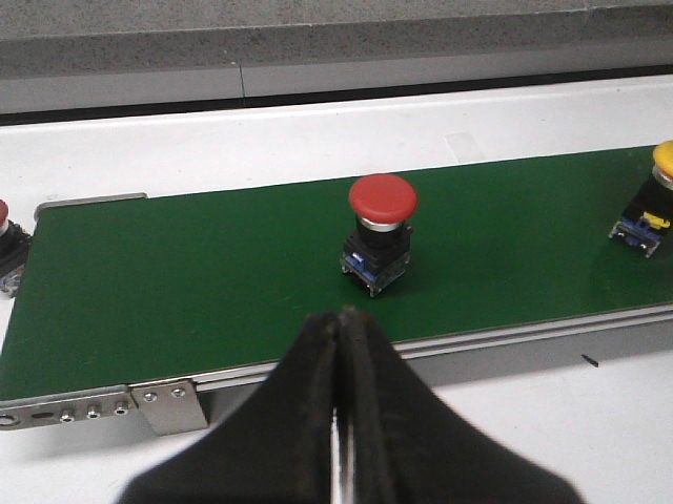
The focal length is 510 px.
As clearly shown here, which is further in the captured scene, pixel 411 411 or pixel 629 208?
pixel 629 208

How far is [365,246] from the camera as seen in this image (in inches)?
12.18

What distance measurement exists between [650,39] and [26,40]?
652 millimetres

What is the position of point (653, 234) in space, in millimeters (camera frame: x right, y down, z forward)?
(208, 4, 342)

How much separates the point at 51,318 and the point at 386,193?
0.217 m

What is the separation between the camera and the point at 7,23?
1.618ft

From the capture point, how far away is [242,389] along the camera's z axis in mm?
361

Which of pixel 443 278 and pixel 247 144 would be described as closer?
pixel 443 278

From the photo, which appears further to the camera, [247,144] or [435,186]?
[247,144]

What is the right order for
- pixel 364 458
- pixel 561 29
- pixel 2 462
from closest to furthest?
1. pixel 364 458
2. pixel 2 462
3. pixel 561 29

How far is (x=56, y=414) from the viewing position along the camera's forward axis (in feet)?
0.947

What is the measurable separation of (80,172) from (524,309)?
415 millimetres

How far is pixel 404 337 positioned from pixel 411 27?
34.8cm

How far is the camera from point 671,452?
0.338 m

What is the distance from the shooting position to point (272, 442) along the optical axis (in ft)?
0.223

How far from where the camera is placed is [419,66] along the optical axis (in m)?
0.578

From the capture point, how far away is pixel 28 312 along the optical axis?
0.318m

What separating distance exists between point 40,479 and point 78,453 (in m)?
0.024

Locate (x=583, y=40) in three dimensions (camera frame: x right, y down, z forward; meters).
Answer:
(0.271, -0.208, 0.573)

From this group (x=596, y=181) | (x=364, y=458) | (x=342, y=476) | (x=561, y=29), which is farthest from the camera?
(x=561, y=29)

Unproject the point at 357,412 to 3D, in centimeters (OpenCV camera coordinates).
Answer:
(0.3, 2.9, 8.2)

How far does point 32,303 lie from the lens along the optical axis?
323 millimetres
